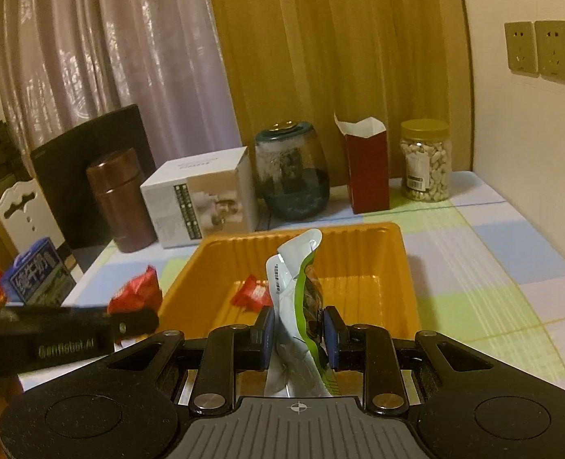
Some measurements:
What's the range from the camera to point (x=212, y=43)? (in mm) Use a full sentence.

The estimated depth of point (x=212, y=43) from the camera is 1194mm.

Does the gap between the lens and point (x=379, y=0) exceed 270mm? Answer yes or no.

yes

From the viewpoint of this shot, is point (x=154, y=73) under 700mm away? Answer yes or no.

no

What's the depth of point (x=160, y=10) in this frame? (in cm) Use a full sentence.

From where the picture was taken, point (x=160, y=10) is about 112.0cm away.

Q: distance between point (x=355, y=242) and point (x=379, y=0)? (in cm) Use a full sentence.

In the real scene, point (x=355, y=242) and point (x=379, y=0) are separated by 47.2cm, point to point.

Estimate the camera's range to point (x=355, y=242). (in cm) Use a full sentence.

The camera is separated from point (x=355, y=242) by 37.9cm.

